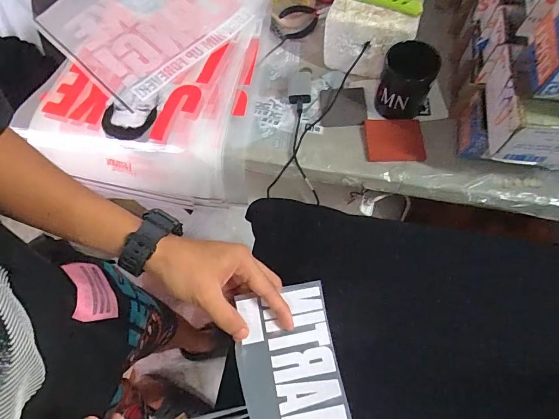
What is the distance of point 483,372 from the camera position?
1.378 feet

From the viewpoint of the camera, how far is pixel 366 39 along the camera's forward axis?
0.587 metres

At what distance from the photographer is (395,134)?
0.601 meters

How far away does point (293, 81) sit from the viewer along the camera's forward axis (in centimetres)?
66.3

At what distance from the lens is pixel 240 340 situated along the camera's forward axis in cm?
34.9

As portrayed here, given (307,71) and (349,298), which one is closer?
(349,298)

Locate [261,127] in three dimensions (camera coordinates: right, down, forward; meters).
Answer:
(-0.031, -0.140, 0.623)

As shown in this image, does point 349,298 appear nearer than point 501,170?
Yes

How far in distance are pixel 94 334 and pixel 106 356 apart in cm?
3.4

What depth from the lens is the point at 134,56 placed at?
2.292 feet

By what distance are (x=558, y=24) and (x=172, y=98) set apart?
1.828 ft

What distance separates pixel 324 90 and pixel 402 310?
0.395 m

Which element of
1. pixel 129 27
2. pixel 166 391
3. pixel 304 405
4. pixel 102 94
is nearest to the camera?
pixel 304 405

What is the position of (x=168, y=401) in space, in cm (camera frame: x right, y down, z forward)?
(-33.2, 57.3, 108.4)

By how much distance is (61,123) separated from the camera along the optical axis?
2.117 ft

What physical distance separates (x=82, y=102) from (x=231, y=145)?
0.956ft

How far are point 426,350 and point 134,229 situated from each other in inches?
14.51

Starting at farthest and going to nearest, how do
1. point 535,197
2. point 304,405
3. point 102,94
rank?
point 102,94, point 535,197, point 304,405

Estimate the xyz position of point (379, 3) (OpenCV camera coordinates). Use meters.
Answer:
(0.156, -0.322, 0.567)

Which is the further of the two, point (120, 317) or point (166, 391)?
point (166, 391)

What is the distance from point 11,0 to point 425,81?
38.39 inches

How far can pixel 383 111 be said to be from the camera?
0.602 metres

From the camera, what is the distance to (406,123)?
607 mm
